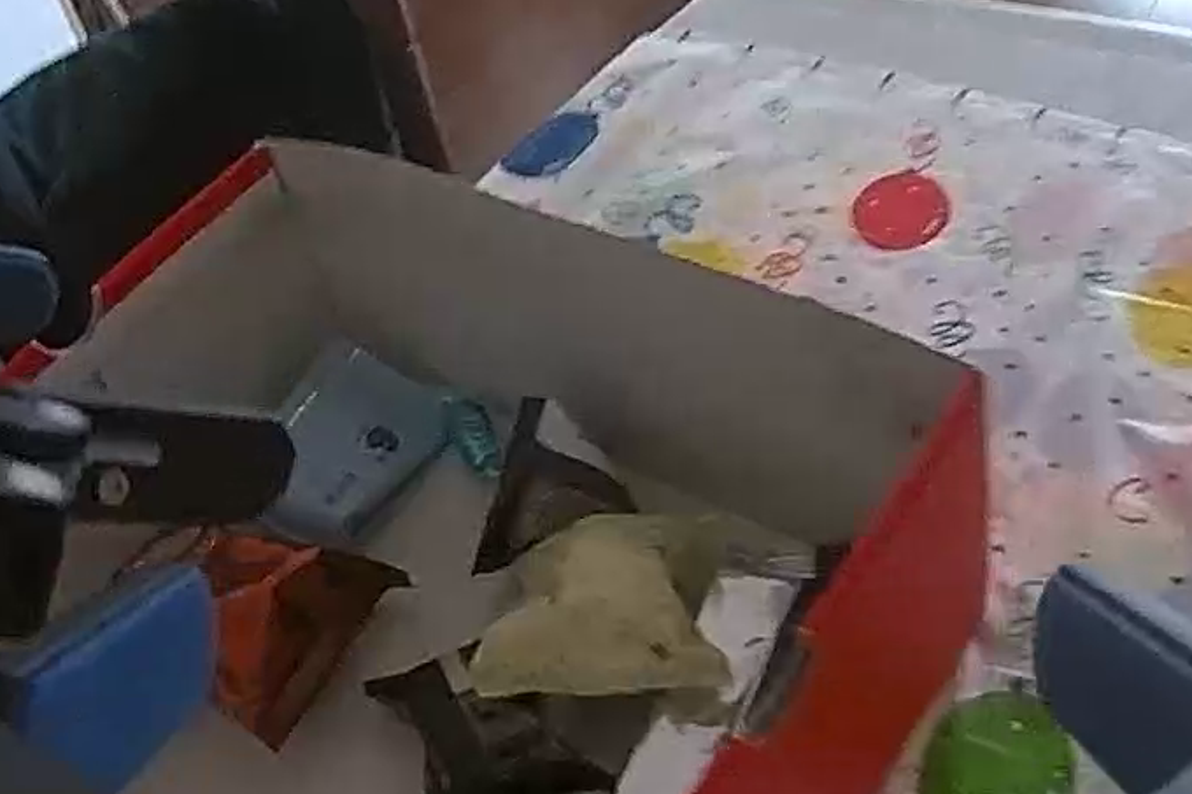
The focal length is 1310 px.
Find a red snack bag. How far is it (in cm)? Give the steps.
Location: (291, 609)
Opposite edges: (196, 552), (341, 664)
Apparent size = √((341 - 196)² + (664 - 552)²) = 183 px
True size ≈ 5.8 cm
Distance = focal length × true size / apparent size = 1310 × 5.8 / 183 = 41.5 cm
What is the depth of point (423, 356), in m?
0.489
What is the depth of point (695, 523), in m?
0.400
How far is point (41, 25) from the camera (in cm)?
196.9
